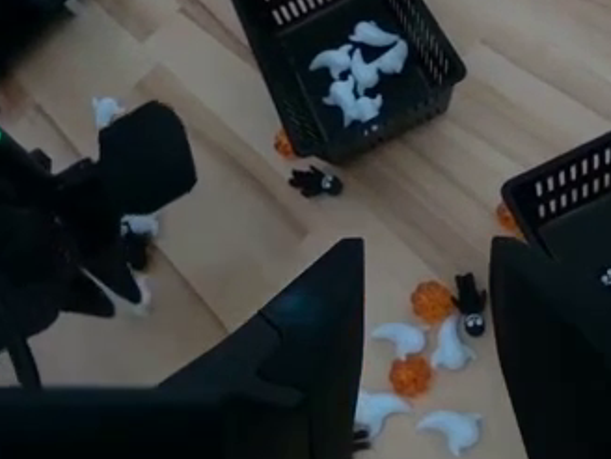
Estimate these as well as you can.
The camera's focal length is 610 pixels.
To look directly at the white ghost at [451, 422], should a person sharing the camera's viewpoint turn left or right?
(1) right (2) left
1
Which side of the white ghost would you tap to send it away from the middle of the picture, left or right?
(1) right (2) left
2
